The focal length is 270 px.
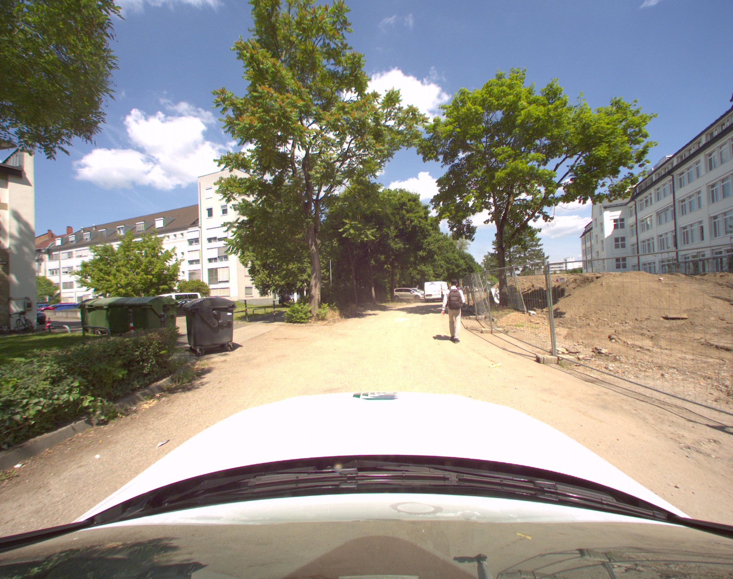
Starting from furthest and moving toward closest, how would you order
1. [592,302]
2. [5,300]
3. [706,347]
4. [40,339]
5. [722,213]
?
1. [722,213]
2. [5,300]
3. [592,302]
4. [40,339]
5. [706,347]

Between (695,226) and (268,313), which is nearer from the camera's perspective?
(268,313)

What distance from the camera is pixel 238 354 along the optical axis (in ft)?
22.5

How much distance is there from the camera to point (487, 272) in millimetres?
8643

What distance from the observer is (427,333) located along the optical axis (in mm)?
9326

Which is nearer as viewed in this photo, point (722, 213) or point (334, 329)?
point (334, 329)

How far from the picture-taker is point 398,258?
26472 mm

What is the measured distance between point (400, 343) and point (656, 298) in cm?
1044

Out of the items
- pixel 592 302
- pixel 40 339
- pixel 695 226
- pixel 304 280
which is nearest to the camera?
pixel 40 339

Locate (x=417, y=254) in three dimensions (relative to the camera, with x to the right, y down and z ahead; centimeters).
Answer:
(420, -304, 2530)

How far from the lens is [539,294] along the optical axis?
1561 centimetres

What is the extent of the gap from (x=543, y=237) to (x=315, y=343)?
7231cm

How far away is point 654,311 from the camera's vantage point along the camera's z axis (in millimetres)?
9986

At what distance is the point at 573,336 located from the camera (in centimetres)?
733

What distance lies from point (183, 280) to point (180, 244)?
11163mm

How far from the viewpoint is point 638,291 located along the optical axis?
10881 mm

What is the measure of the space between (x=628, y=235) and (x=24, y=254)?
268 feet

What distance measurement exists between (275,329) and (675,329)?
1310 cm

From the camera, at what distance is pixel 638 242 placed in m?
53.6

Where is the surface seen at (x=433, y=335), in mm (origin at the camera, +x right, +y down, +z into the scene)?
(2017, 1529, 8882)

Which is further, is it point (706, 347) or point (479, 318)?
point (479, 318)

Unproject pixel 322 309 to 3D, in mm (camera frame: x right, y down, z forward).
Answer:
(-2291, 1005, 12693)

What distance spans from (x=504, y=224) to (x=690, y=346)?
11333 mm
